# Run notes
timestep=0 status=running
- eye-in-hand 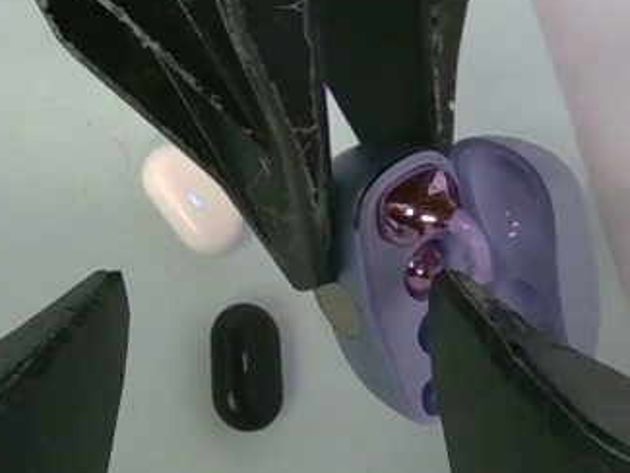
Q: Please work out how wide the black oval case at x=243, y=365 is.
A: Around 3.8 centimeters
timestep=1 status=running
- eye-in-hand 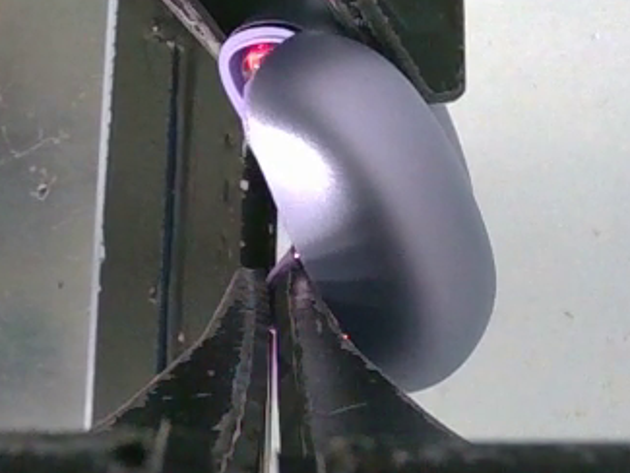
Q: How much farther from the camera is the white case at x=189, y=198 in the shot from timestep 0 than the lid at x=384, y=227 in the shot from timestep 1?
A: 33.7 centimeters
